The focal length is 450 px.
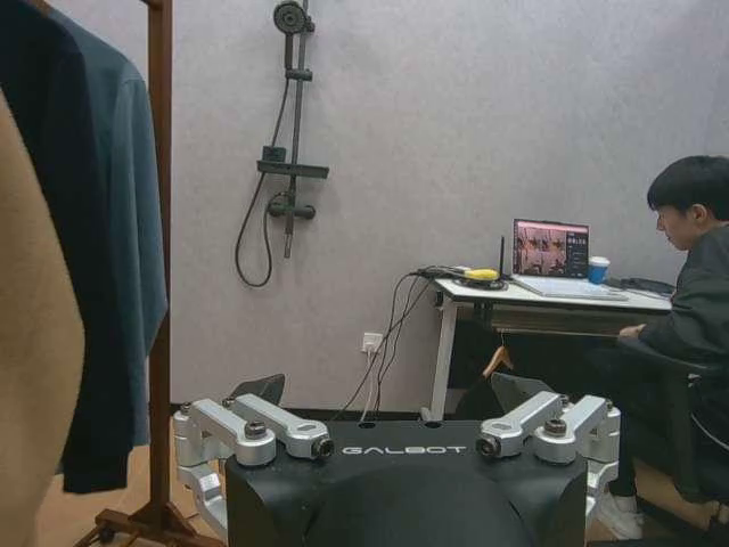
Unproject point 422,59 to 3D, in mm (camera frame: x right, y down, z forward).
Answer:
(225, -904, 1827)

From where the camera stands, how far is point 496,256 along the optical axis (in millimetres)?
2016

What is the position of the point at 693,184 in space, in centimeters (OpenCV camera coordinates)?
(88.1, -26.2, 120.3)

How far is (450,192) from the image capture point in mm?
1940

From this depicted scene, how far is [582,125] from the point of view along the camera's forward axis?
6.388 feet

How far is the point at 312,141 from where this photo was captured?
1840 mm

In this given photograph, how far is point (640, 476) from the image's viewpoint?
1.78m

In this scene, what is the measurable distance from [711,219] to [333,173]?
4.241ft

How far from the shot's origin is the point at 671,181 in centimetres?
124.7

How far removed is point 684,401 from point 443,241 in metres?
1.10

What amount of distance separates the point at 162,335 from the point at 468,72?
1.55 m

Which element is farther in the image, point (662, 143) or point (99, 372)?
point (662, 143)

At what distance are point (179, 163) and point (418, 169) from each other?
979 millimetres

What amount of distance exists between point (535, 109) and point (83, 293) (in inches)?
74.23

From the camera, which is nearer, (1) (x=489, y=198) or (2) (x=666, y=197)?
(2) (x=666, y=197)

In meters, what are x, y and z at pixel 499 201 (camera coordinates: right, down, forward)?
(0.582, -0.350, 1.971)

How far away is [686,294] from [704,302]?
0.133 feet

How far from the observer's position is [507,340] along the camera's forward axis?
156.8 cm

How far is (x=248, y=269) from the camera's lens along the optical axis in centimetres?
190.5

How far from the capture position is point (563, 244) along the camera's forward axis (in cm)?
184.8

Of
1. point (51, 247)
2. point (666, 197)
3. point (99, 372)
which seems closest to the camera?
point (51, 247)

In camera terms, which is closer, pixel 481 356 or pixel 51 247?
pixel 51 247

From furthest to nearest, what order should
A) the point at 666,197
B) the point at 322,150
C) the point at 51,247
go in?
1. the point at 322,150
2. the point at 666,197
3. the point at 51,247
